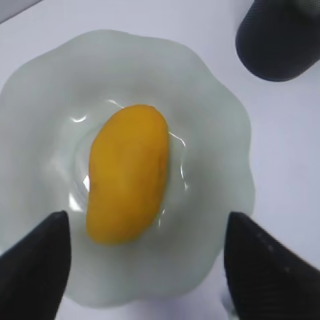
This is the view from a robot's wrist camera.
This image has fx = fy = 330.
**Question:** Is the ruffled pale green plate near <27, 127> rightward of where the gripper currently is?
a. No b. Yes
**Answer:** a.

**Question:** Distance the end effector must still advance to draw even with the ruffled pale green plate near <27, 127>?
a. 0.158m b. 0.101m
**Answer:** a.

